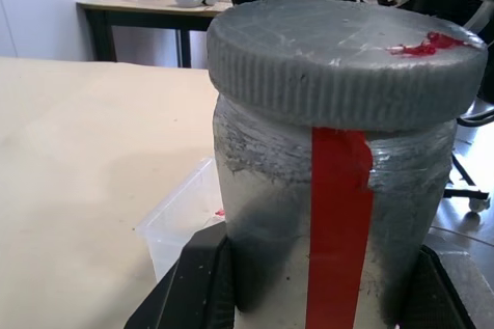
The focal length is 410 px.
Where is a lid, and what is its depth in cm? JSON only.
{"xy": [317, 63], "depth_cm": 5.7}
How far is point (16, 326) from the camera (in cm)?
21.2
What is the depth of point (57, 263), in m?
0.256
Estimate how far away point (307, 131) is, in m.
0.062
